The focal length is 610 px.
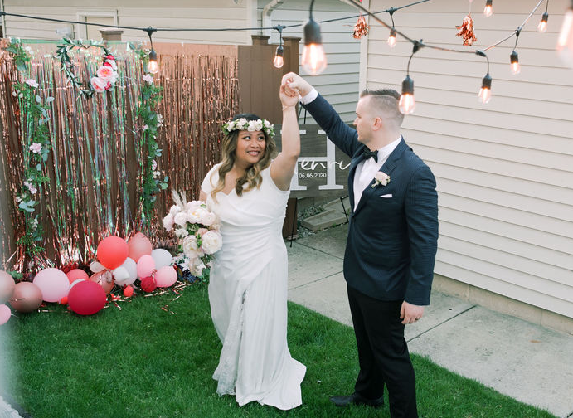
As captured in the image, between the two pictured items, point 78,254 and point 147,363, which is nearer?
point 147,363

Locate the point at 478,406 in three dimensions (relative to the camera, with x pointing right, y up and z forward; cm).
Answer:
(130, -134, 422)

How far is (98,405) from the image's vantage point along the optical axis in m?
4.17

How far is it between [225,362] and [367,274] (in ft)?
4.21

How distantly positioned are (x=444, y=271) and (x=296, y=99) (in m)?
3.19

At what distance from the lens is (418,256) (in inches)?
131

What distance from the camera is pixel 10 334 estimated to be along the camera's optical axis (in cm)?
512

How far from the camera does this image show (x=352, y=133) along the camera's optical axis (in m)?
3.99

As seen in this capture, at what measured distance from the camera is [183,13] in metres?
8.84

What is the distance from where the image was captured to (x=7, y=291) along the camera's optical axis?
516cm

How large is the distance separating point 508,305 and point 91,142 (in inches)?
170

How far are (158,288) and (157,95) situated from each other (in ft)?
6.51

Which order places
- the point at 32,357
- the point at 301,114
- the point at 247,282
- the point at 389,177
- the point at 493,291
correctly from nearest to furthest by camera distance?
the point at 389,177 < the point at 247,282 < the point at 32,357 < the point at 493,291 < the point at 301,114

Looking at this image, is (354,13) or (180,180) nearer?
(180,180)

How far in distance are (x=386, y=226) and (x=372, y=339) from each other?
2.28 feet

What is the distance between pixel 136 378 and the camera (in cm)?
449

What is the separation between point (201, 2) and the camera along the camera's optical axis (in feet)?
27.8

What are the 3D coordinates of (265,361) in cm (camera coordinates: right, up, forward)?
(-14, -102, 417)

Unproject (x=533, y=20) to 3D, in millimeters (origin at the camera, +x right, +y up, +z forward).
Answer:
(2104, 1606, 5105)

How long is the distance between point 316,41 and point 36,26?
11.9 meters

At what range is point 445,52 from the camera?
5736 millimetres

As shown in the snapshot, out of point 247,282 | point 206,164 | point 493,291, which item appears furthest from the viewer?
point 206,164

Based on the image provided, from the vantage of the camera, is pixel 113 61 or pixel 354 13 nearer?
pixel 113 61
